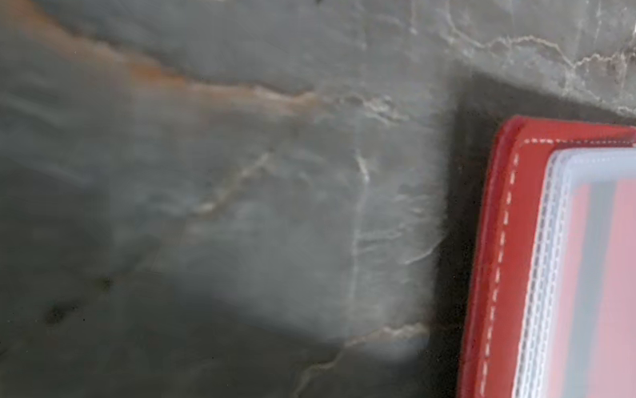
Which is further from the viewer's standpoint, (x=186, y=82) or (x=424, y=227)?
(x=424, y=227)

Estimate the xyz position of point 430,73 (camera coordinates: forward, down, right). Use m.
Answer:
(0.079, -0.018, 0.017)

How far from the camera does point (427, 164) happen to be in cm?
8.2

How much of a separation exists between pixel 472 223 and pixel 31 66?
2.52 inches

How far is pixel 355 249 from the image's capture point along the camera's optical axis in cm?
7.8

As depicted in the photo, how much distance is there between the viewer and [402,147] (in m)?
0.079

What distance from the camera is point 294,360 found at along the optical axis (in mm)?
75

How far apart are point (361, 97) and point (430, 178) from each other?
0.71 inches

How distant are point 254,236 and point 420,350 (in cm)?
3.7

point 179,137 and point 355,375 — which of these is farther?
point 355,375

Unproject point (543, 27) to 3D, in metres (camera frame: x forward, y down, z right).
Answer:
(0.093, -0.030, 0.042)

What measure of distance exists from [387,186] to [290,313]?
21mm

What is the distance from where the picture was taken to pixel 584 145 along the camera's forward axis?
0.292 feet

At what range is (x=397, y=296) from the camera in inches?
3.30

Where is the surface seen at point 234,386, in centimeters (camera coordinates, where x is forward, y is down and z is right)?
(7.1, 2.1, -0.9)

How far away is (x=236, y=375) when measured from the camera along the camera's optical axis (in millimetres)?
71

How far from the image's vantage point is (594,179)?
9.0 cm

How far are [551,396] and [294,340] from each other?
0.054 meters

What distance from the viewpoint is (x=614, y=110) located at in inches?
4.48

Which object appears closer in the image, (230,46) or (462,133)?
(230,46)
